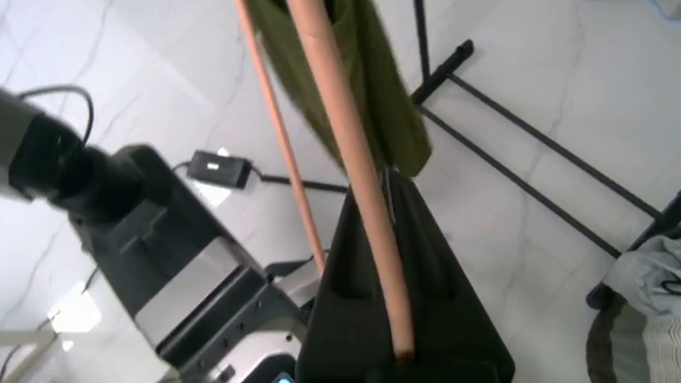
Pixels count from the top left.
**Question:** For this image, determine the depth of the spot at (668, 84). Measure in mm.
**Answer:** 1005

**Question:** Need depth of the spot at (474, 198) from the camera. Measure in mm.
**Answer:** 1059

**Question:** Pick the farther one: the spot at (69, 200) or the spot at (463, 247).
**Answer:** spot at (463, 247)

